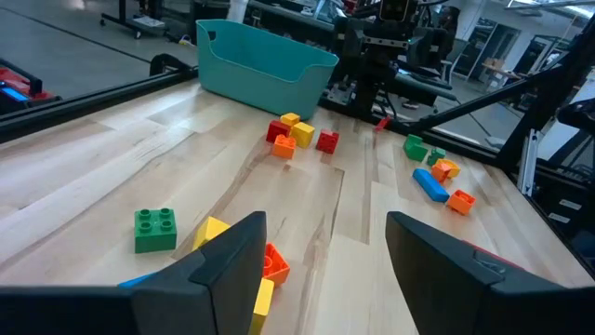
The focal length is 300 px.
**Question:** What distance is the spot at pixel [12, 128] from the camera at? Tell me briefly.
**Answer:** The camera is 328 millimetres from the spot at pixel [12, 128].

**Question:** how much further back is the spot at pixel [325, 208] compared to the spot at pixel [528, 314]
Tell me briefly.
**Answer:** 329 millimetres farther.

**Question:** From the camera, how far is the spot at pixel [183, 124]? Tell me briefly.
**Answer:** That's 460 millimetres.

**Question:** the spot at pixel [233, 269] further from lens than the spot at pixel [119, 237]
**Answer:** No

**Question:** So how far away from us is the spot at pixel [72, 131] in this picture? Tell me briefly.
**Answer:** It's about 367 millimetres away.

